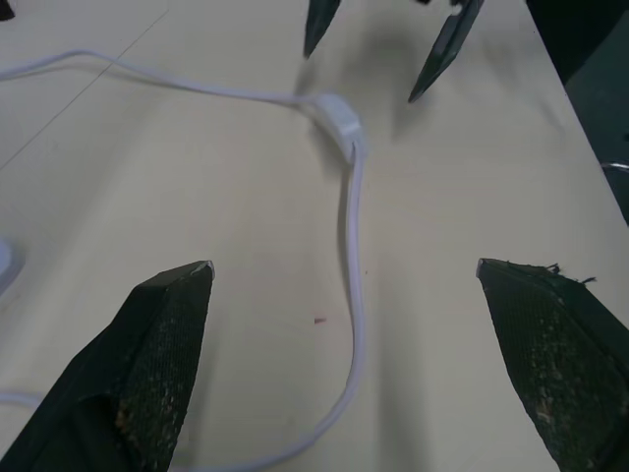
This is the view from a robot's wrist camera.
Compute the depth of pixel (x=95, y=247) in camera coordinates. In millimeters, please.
209
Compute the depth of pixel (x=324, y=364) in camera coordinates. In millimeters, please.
167
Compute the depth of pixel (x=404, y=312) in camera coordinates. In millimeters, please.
183
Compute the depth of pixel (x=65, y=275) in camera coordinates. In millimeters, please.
198
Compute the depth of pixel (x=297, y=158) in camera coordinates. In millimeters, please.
251
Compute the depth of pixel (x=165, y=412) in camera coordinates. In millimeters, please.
70
